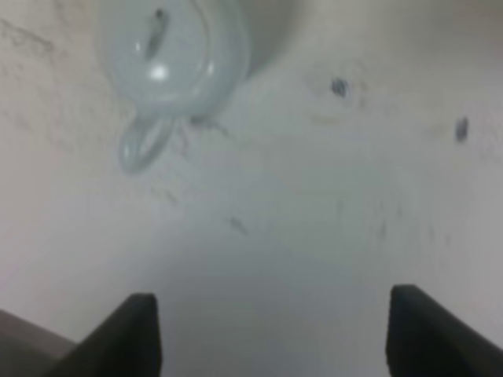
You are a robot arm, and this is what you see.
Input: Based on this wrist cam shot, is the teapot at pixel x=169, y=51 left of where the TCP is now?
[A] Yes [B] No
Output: [A] Yes
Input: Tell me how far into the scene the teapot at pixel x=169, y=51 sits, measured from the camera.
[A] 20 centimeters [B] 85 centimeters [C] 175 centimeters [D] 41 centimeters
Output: [A] 20 centimeters
